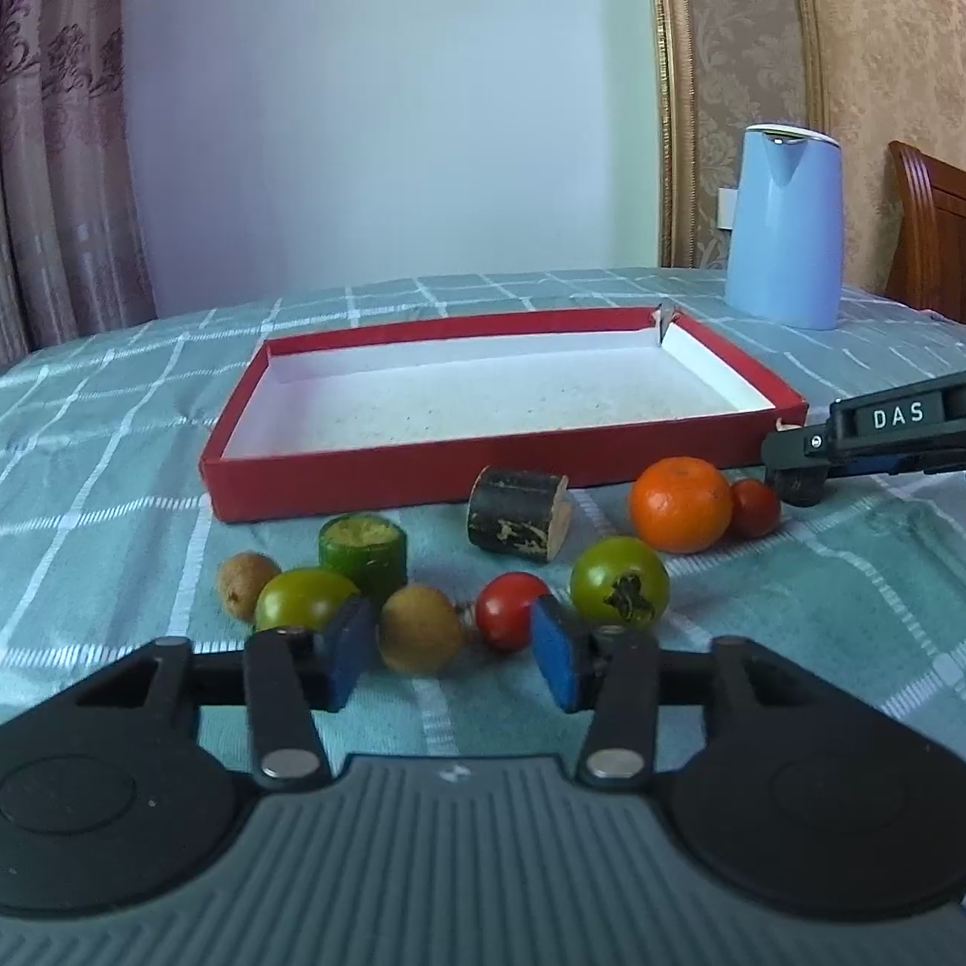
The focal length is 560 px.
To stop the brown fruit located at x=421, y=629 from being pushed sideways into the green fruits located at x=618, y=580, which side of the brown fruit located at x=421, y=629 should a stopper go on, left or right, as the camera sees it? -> Right.
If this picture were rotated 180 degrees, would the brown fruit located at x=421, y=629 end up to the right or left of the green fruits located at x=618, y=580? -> Right.
